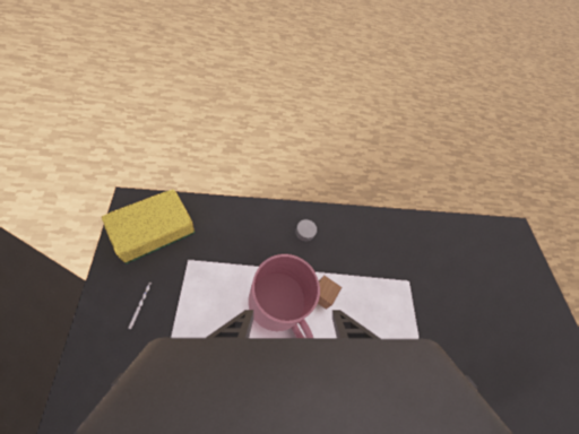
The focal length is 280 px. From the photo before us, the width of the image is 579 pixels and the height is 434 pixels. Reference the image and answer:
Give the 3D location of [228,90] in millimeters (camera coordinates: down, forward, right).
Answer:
(-777, 1742, -373)

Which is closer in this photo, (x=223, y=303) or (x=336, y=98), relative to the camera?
(x=223, y=303)

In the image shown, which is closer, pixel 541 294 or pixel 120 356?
pixel 120 356

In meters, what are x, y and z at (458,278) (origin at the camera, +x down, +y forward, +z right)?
(0.113, 0.520, 0.311)

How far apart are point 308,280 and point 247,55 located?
1968mm

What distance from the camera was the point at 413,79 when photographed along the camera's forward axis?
2.183m

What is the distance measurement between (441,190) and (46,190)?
6.597 feet

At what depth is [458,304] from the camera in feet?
1.622

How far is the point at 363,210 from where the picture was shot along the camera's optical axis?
552mm

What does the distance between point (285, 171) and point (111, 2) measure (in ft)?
5.772

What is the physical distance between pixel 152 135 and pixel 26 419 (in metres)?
1.210

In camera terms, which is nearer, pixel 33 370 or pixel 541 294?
pixel 541 294

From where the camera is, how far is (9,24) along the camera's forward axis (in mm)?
1663

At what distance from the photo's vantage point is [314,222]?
0.520m

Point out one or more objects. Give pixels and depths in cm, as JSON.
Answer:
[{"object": "cube", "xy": [328, 292], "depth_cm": 42.4}, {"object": "cap", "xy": [305, 229], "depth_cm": 49.0}, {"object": "mug", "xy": [284, 294], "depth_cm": 44.0}, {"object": "sponge", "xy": [147, 226], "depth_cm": 41.7}]

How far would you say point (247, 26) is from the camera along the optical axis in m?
2.105

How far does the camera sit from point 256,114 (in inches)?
66.47

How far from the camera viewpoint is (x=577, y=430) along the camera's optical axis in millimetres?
431
